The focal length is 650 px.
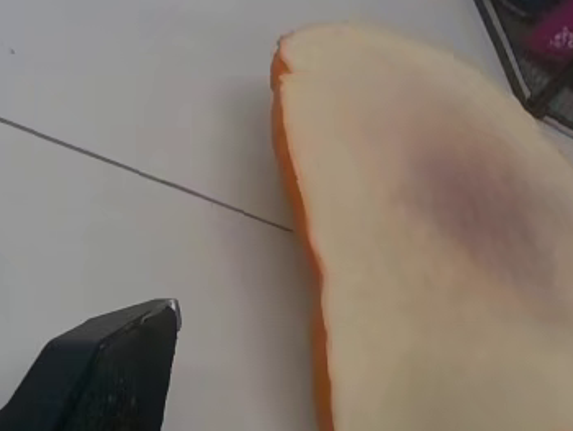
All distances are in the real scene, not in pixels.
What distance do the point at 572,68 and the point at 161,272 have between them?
0.264 meters

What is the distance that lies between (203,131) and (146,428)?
0.117m

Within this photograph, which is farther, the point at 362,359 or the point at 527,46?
the point at 527,46

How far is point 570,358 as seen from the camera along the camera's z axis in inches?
6.60

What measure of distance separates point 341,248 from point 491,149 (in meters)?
0.082

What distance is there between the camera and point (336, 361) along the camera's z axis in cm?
12.8

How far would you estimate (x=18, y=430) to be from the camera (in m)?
0.065

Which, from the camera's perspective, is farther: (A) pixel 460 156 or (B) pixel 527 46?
(B) pixel 527 46

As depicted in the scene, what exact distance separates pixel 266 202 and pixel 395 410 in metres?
0.077

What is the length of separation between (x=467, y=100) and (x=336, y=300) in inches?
4.03

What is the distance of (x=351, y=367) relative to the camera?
0.128 m

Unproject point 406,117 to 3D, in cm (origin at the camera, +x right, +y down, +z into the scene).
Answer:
(3.4, -2.8, 18.5)

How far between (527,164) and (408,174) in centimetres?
6.0

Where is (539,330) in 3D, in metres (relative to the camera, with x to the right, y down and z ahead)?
(0.069, 0.031, 0.169)

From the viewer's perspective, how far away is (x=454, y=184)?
180mm

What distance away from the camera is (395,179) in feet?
0.547

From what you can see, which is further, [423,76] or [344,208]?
[423,76]

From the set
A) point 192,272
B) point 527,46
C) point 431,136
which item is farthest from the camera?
point 527,46

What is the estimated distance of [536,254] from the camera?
18.6cm

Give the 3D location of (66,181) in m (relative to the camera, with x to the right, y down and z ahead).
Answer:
(-0.051, -0.008, 0.157)

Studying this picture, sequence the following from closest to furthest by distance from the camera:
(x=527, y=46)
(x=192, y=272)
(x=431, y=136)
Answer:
(x=192, y=272)
(x=431, y=136)
(x=527, y=46)

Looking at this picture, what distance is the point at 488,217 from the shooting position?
7.11 inches

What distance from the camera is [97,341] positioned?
7.7 centimetres
